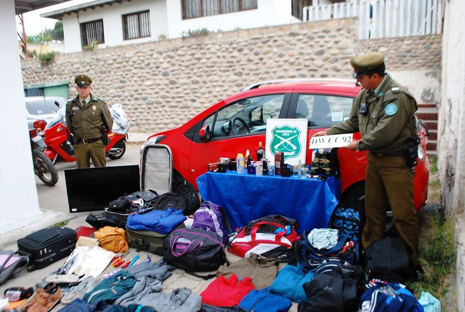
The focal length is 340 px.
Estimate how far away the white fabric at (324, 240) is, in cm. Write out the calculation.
Edge pixels: (307, 238), (338, 238)
Real size across the view ~ 31.3 cm
Apparent size = 338 - 307 = 31 px
Distance = focal length * real size / apparent size = 340 * 31.3 / 31 = 343.3 cm
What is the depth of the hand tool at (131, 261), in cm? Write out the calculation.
Edge pixels: (122, 268), (139, 256)
Real size across the view ~ 23.0 cm
Apparent size = sqrt((139 - 122)**2 + (268 - 256)**2) = 21 px
Distance = focal length * real size / apparent size = 340 * 23.0 / 21 = 372.4 cm
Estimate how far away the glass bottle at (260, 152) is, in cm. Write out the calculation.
Edge pixels: (261, 141), (259, 160)
Real size across the view ~ 24.2 cm
Apparent size = sqrt((261 - 259)**2 + (160 - 141)**2) = 19 px
Distance = focal length * real size / apparent size = 340 * 24.2 / 19 = 433.1 cm
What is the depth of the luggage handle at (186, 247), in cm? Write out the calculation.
Edge pixels: (172, 244), (202, 244)
Real size across the view ~ 31.3 cm
Apparent size = 202 - 172 = 30 px
Distance = focal length * real size / apparent size = 340 * 31.3 / 30 = 354.7 cm
